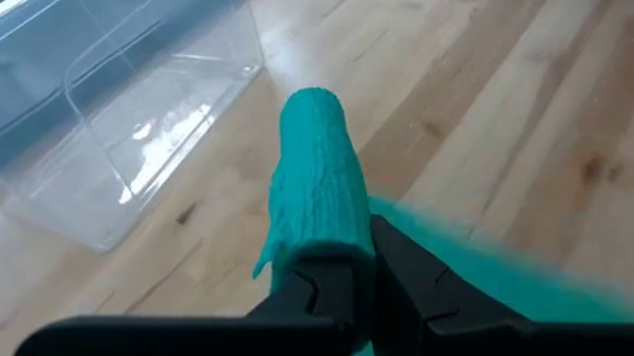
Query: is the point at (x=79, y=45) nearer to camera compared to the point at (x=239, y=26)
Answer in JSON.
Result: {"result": true}
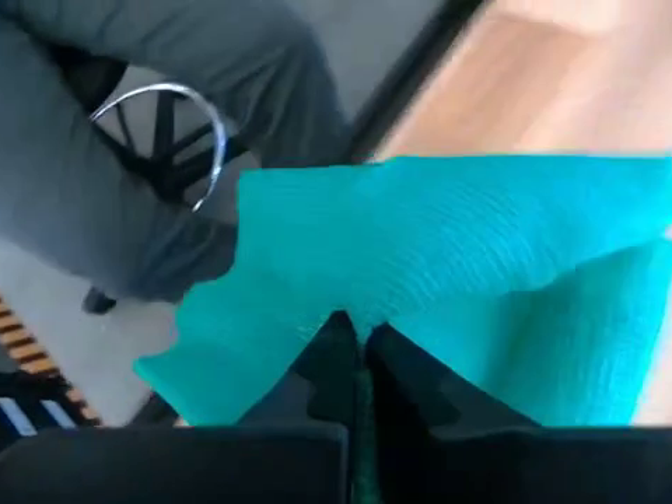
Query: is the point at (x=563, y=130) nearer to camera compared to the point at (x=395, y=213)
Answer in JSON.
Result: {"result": false}
